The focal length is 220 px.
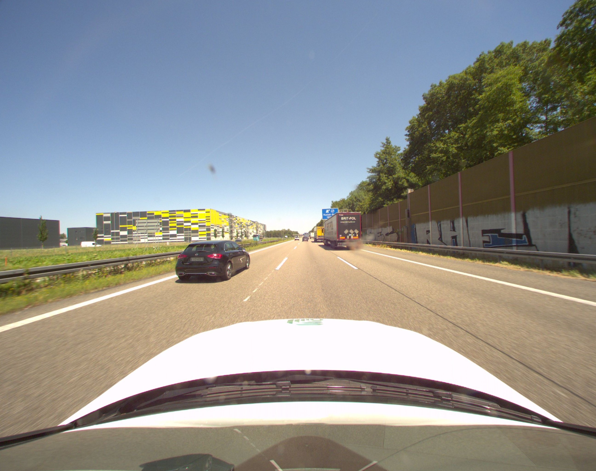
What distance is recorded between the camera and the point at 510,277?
25.5 ft

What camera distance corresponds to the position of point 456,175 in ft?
55.0

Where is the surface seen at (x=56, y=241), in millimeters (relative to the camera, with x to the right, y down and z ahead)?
(-79517, 2403, 72298)

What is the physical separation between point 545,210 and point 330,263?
10.5 meters

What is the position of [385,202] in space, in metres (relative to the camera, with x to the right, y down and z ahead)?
(13.99, -5.34, 37.60)

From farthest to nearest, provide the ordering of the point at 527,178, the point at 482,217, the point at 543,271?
the point at 482,217 → the point at 527,178 → the point at 543,271

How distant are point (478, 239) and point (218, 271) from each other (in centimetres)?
1623

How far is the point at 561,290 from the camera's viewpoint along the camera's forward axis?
5829 millimetres

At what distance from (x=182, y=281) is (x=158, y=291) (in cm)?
164

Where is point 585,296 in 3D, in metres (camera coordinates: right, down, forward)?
(6.72, 1.46, 5.30)

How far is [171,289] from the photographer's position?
21.7ft

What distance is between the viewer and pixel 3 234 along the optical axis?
59.5 metres

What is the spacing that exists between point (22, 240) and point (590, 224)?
106652 mm

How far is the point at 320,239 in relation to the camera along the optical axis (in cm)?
5363

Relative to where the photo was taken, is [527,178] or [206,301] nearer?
[206,301]

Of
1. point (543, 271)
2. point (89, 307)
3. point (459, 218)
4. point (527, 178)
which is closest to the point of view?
point (89, 307)

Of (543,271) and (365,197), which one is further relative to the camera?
(365,197)

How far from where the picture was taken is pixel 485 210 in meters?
14.1

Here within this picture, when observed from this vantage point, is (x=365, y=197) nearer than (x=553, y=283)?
No

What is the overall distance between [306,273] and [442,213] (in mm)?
15077

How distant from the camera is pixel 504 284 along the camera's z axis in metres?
6.65

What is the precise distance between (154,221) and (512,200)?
160 ft

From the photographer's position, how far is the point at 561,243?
9989 mm
